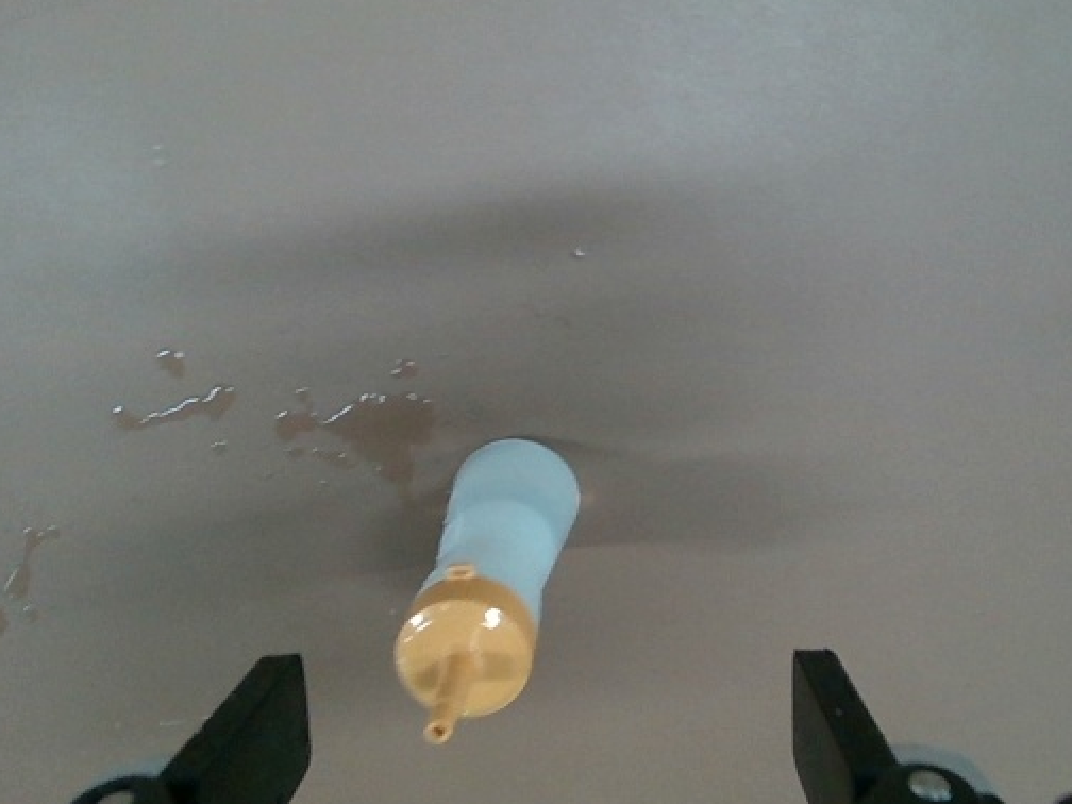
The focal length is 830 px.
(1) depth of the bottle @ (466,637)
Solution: 31 cm
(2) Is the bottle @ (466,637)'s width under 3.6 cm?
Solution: no
